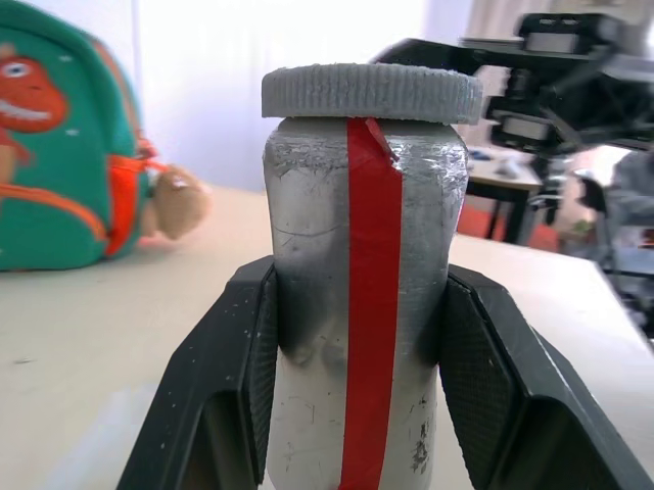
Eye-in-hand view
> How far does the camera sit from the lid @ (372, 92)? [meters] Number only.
0.070
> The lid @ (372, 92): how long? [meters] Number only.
0.042
